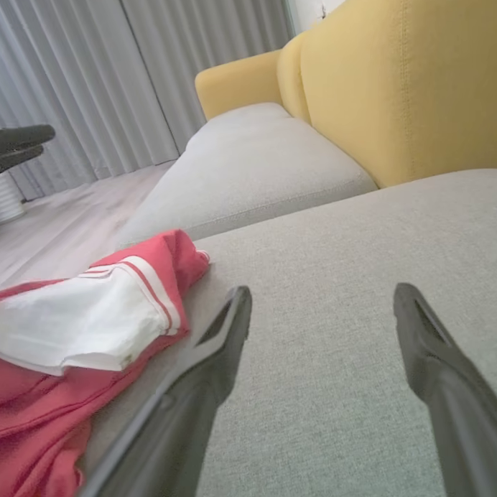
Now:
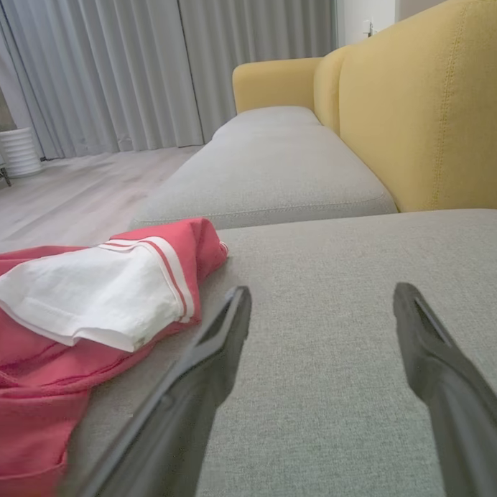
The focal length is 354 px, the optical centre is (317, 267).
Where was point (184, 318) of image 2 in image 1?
[171, 330]
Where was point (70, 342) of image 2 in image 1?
[58, 373]
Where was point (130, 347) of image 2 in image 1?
[118, 366]
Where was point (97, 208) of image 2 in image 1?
[85, 240]
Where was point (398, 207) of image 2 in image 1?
[377, 184]
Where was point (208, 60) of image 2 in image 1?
[169, 73]
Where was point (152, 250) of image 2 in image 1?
[129, 270]
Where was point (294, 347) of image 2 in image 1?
[284, 340]
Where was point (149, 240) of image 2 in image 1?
[125, 261]
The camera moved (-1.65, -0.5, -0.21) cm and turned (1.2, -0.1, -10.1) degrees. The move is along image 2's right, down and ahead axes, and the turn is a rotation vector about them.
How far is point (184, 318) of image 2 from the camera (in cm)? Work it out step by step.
Match in image 1: (171, 330)
Lens distortion: small
With the camera's turn undone = (171, 330) rotated by (-1.2, 0.1, 10.1) degrees = (162, 311)
Disparity in x = 162 - 184 = -22 px
Pixels from centre = 162 - 317 = -155 px
Depth = (focal length · move right - pixels from centre · move ahead) / disparity = (354 · (-1.65) - (-155) · (-0.21)) / (-22) = (-584.1 - 32.55) / (-22) = -616.65 / (-22) = 28.0 cm
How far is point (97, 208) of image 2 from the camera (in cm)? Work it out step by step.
Match in image 1: (85, 240)
Lens distortion: small
With the camera's turn undone = (85, 240) rotated by (-1.2, 0.1, 10.1) degrees = (94, 207)
Disparity in x = 94 - 97 = -3 px, too small to triangulate
Depth ≈ 194.6 cm
